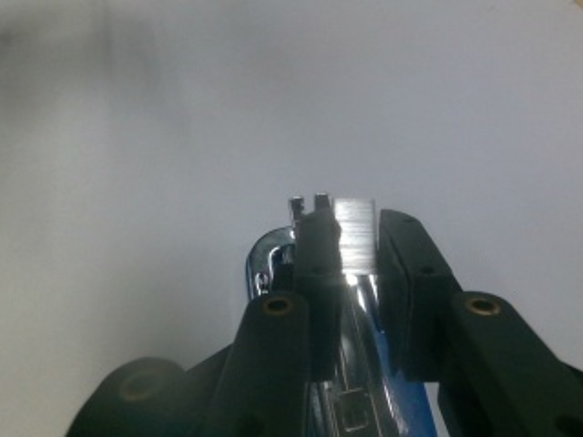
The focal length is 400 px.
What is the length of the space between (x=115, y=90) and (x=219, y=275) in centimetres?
15.0

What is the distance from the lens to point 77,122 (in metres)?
0.236

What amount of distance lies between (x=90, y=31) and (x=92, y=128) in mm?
104

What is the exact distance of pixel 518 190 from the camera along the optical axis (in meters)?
0.182

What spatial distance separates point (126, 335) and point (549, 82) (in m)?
0.258

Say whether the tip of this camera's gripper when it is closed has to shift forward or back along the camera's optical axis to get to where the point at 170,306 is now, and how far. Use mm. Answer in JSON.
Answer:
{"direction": "forward", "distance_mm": 55}

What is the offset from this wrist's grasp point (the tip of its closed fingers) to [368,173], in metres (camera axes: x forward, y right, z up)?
(0.084, 0.022, 0.029)

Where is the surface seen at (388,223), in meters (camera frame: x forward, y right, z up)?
(0.091, 0.023, -0.001)

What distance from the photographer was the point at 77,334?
0.164m

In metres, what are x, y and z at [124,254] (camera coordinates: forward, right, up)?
(0.183, -0.074, -0.016)

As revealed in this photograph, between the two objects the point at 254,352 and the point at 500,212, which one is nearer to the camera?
the point at 254,352

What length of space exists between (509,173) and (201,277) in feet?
0.504

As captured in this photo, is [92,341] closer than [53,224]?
Yes

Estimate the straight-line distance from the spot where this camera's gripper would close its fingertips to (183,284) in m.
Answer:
0.089

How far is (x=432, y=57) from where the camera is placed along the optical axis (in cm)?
24.2

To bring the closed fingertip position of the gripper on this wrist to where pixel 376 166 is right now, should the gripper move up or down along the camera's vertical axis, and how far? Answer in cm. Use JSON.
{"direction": "up", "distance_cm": 3.3}

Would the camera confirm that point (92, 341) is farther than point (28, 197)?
No

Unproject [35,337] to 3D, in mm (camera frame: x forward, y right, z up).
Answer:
(165, -102, -48)

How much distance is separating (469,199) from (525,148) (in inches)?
1.88

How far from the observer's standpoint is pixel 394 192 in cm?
18.8

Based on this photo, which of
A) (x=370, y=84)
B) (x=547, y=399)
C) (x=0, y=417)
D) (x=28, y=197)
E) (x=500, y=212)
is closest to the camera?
(x=547, y=399)

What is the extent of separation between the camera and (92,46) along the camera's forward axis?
0.913 ft

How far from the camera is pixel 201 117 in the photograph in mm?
229

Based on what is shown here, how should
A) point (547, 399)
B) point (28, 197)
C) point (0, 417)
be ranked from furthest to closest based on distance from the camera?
point (28, 197) → point (0, 417) → point (547, 399)

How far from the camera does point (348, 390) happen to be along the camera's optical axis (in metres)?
0.088

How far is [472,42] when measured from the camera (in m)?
0.248

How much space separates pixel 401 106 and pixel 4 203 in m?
0.212
